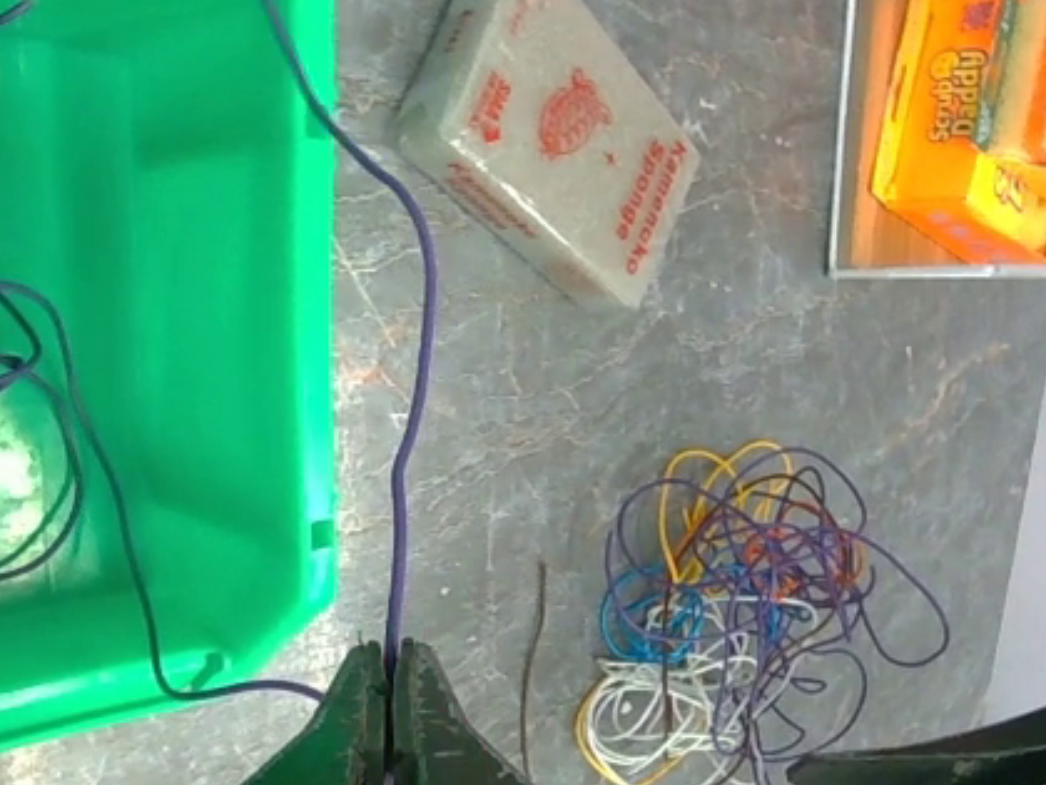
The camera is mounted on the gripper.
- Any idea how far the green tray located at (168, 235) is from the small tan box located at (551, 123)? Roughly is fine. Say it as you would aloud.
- One hundred thirty-nine millimetres
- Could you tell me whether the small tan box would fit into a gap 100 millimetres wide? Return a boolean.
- True
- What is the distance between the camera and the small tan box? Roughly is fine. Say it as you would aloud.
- Three hundred eleven millimetres
